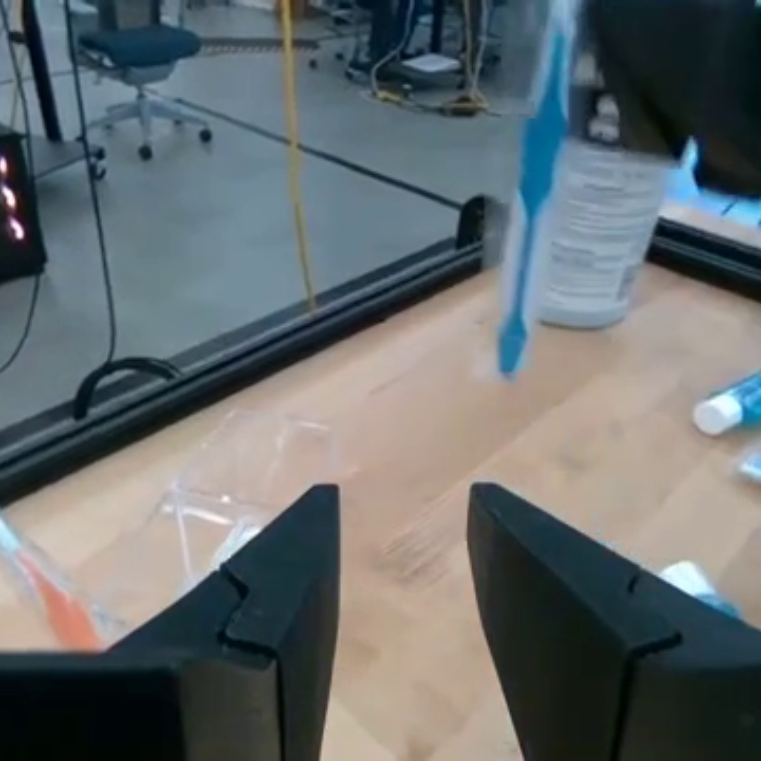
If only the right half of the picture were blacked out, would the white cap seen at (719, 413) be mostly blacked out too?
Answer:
yes
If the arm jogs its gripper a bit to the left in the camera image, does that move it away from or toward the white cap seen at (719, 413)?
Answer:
away from
